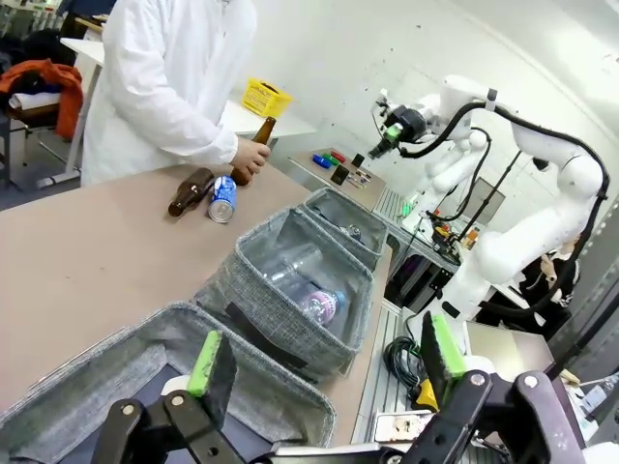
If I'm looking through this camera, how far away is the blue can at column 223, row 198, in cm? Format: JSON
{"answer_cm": 69.2}

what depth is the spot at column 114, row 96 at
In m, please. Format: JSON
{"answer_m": 0.598}

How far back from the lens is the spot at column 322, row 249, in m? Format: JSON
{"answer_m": 0.693}

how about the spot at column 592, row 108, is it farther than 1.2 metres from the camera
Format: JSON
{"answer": true}

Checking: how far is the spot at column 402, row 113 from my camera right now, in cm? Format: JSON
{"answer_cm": 85.6}

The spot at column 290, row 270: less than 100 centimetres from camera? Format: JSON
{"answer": true}

